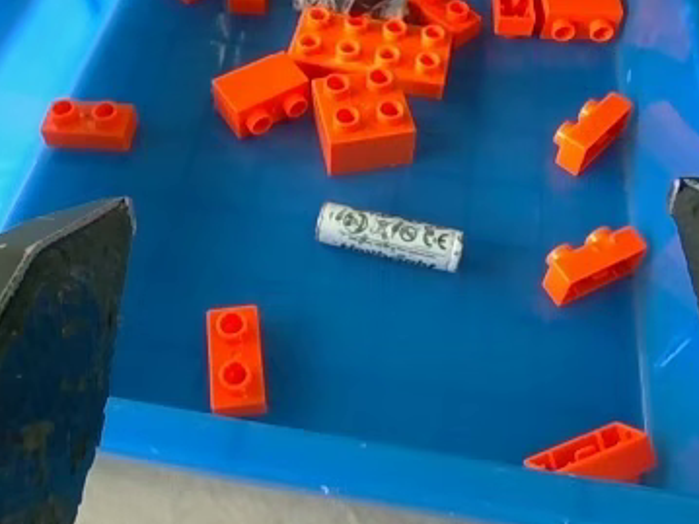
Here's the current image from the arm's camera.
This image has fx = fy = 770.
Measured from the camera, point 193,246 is 242 millimeters away.
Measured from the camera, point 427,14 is 281 millimeters away.
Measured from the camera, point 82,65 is 274 millimeters away.
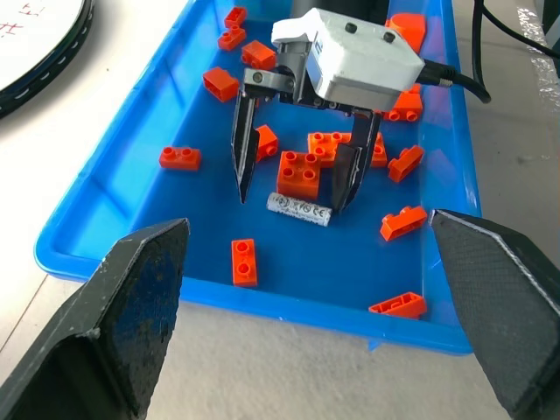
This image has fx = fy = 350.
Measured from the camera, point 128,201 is 234 millimeters away.
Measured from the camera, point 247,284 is 218 millimeters away.
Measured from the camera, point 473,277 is 80 millimeters away.
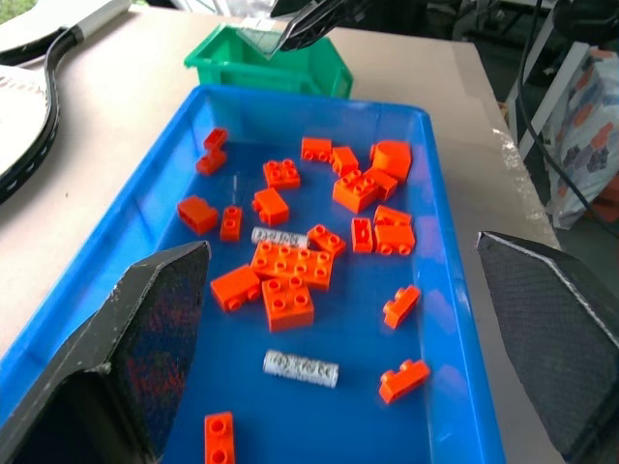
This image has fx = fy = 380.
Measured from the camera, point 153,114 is 422 millimeters away.
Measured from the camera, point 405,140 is 362 millimeters away.
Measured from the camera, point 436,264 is 247 millimeters away.
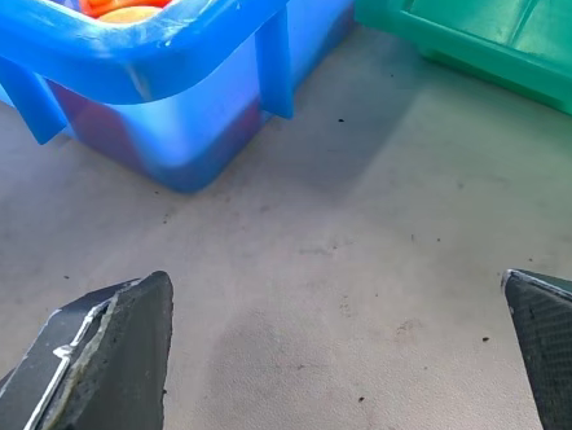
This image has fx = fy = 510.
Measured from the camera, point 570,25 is 145 millimeters away.
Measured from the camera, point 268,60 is 154 millimeters away.
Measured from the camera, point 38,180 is 167 millimeters away.
